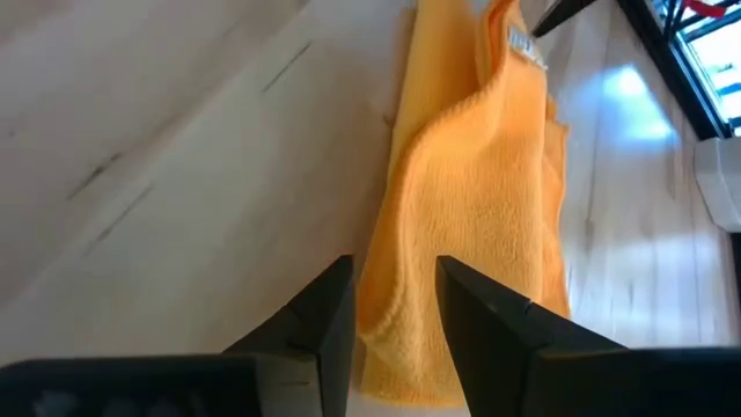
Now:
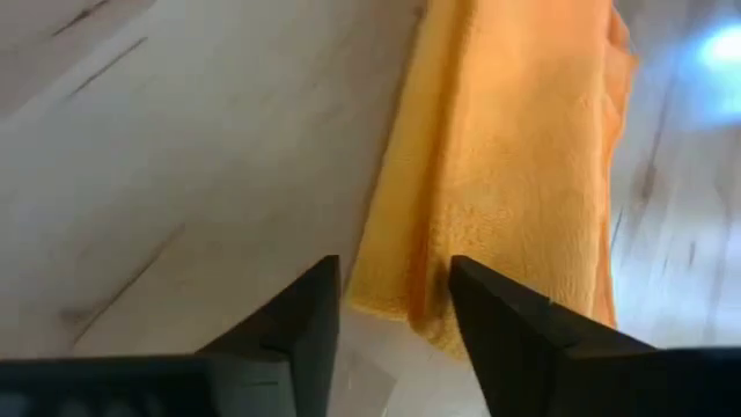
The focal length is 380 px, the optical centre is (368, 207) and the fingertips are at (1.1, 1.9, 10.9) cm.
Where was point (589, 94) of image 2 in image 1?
[524, 160]
